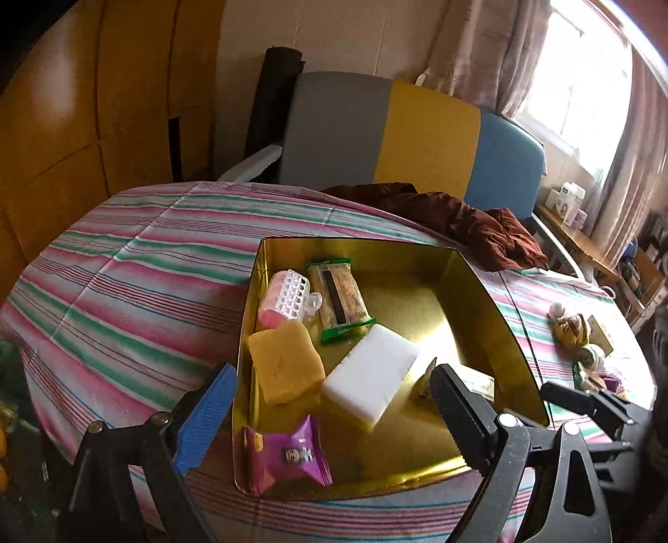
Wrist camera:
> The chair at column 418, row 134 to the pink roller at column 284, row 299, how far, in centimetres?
89 centimetres
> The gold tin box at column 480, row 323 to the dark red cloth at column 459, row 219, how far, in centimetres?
25 centimetres
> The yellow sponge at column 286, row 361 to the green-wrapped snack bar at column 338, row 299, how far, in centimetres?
11 centimetres
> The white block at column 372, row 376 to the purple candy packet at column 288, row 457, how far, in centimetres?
10 centimetres
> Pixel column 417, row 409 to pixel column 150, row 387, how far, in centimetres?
26 centimetres
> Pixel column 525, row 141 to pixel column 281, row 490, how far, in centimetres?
131 centimetres
